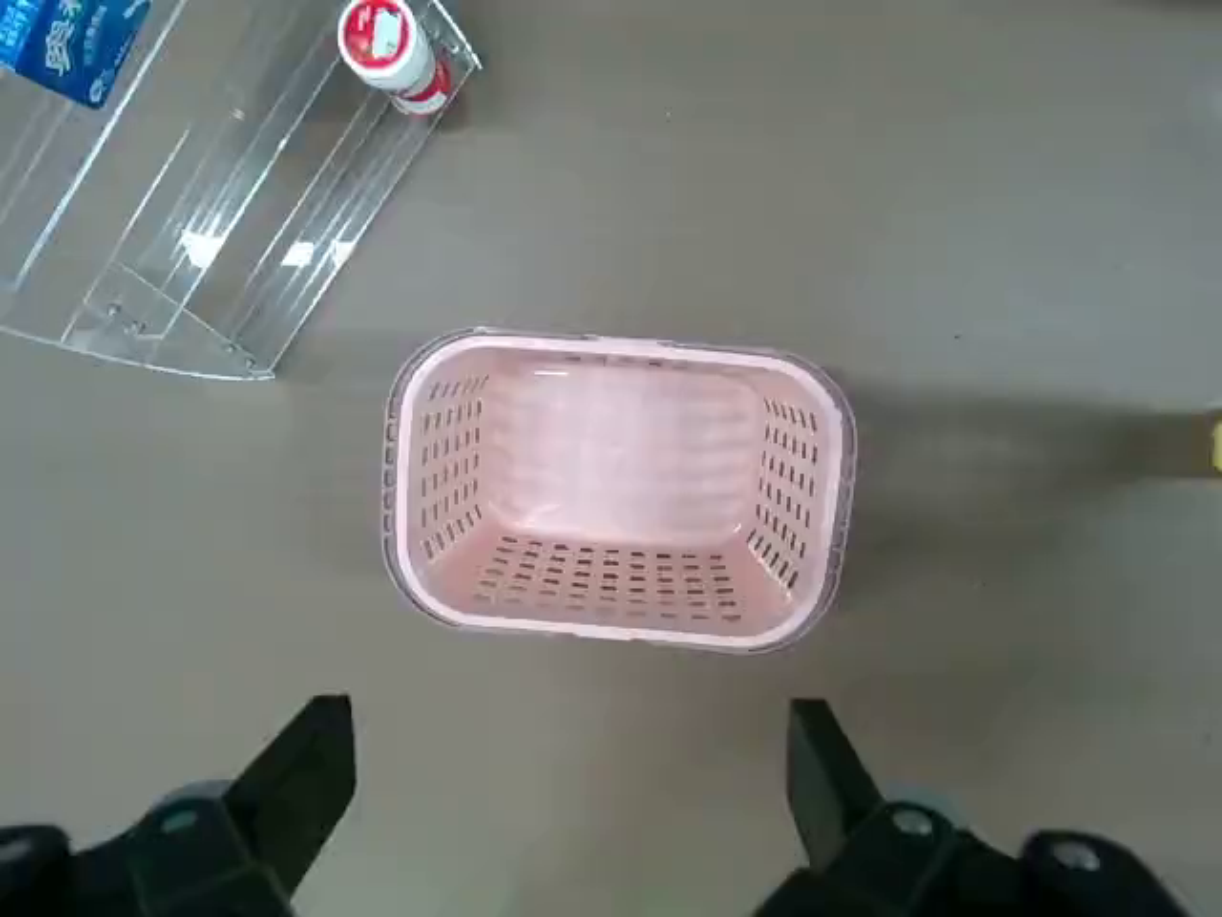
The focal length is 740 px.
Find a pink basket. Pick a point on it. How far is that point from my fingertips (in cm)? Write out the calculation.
Where the fingertips would meet: at (574, 709), depth ≈ 15.6 cm
Pink basket: at (608, 488), depth ≈ 64.8 cm
Ahead = object depth − fingertip depth = 64.8 − 15.6 = 49.2 cm
Right of the fingertips ≈ 0.3 cm
Down from the fingertips ≈ -3.4 cm
Total distance = √(ahead² + right² + down²) = √(49.2² + 0.3² + (-3.4)²) = 49.3 cm
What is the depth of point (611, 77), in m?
0.593
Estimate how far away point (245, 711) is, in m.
0.700
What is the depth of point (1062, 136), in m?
0.594
